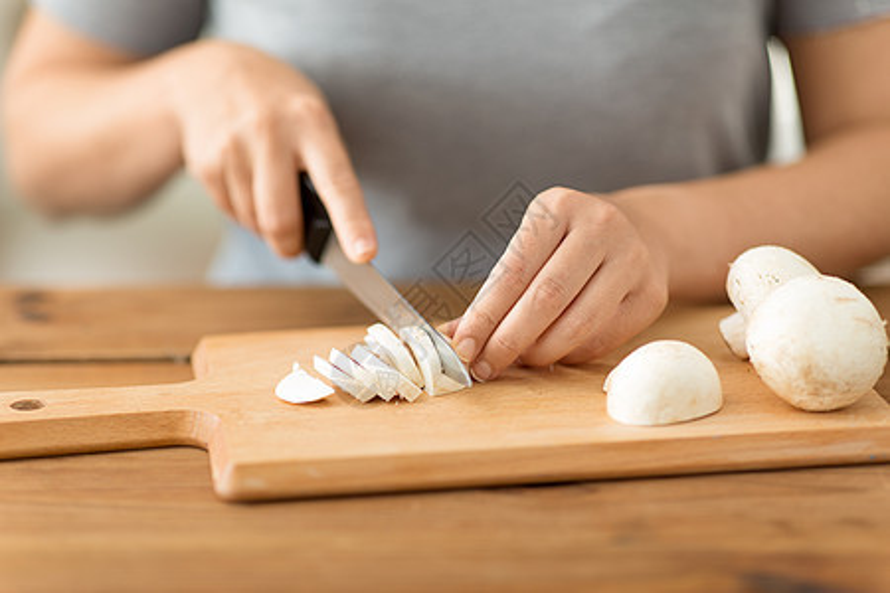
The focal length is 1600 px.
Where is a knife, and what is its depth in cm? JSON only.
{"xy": [368, 281], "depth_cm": 83.1}
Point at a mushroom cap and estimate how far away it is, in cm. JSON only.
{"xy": [663, 386], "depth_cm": 72.6}
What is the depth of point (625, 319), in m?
0.80
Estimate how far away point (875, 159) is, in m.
0.95
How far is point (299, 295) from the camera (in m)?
0.97
